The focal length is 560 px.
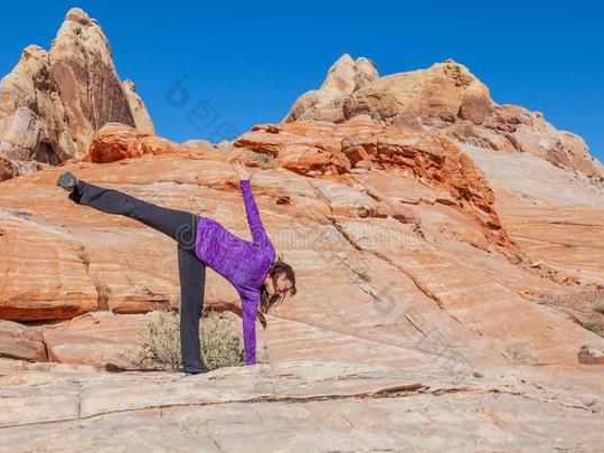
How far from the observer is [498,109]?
67627 millimetres

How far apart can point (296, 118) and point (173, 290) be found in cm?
6600

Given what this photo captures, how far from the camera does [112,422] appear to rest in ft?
15.3

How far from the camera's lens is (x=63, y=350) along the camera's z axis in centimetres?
833

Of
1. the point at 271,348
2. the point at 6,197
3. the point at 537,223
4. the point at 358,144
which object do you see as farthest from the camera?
the point at 537,223

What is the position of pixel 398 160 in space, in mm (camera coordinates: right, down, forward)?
(5020, -3421, 28856)

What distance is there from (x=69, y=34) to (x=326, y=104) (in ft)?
96.7

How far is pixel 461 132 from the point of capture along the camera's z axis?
61.6 metres

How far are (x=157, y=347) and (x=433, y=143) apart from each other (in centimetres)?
2347

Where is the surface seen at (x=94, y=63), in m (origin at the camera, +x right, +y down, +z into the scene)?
(-22.27, -17.54, 60.59)

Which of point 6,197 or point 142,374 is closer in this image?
point 142,374

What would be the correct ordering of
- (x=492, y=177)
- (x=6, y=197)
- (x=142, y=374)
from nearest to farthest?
(x=142, y=374), (x=6, y=197), (x=492, y=177)

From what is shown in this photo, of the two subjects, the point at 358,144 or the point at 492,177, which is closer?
the point at 358,144

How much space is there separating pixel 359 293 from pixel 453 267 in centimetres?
415

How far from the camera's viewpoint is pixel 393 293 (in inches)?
582

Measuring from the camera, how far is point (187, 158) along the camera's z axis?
20.3 m

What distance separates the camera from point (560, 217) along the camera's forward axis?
121 ft

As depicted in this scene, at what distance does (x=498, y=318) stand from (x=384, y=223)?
4.92 metres

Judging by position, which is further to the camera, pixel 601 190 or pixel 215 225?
pixel 601 190

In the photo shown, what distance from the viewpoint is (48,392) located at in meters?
5.18

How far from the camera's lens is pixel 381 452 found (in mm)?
4696

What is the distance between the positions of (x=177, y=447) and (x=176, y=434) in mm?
264

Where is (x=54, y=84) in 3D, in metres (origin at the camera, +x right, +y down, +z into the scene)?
(-24.37, -13.98, 55.61)
